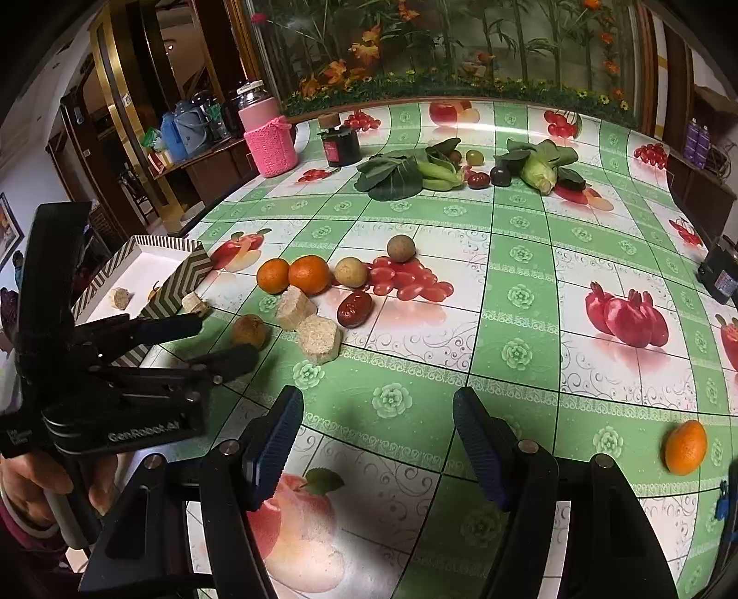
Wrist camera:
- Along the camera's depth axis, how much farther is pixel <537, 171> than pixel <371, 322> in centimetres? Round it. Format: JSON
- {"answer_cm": 6}
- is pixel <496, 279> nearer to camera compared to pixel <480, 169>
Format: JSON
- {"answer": true}
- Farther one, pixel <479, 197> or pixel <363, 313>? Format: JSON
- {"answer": "pixel <479, 197>"}
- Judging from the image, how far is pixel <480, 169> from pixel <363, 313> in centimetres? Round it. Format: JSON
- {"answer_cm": 29}
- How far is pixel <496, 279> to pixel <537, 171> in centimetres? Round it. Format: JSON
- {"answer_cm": 18}
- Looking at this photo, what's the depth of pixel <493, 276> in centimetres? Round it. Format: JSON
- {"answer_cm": 20}
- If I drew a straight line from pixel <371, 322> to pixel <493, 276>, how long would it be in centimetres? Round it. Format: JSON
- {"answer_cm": 10}
